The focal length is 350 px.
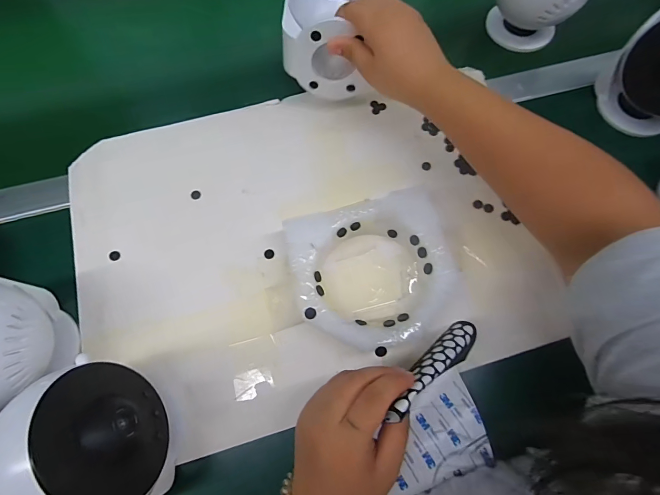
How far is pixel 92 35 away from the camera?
1091 millimetres

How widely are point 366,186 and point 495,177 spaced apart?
0.438 ft

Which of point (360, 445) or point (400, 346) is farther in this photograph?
point (400, 346)

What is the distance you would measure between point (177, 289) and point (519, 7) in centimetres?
49.5

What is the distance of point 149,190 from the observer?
0.39m

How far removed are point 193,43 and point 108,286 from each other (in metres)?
1.14

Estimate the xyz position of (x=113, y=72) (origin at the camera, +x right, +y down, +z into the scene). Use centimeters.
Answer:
(-72.2, -58.1, 118.1)

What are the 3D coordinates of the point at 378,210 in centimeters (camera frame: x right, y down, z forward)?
(4.7, -3.5, 34.4)

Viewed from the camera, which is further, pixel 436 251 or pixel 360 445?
pixel 436 251

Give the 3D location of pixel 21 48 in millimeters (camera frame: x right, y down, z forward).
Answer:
(-892, -574, 1024)

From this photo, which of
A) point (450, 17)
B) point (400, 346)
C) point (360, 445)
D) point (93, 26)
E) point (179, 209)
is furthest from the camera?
point (450, 17)

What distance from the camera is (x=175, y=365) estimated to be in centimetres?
32.6

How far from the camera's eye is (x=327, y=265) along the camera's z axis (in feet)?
1.15

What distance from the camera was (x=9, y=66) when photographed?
3.371ft

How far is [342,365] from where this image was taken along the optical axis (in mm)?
326

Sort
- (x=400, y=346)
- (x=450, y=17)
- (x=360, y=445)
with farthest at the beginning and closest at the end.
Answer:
(x=450, y=17) → (x=400, y=346) → (x=360, y=445)

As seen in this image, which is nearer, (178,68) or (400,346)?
(400,346)

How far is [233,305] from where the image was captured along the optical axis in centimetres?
35.1

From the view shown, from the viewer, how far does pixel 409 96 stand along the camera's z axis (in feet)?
1.08

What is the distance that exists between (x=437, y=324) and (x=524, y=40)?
400 mm

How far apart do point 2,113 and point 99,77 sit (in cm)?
29.5

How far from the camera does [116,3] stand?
3.491ft

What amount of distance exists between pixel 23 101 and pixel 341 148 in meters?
1.22
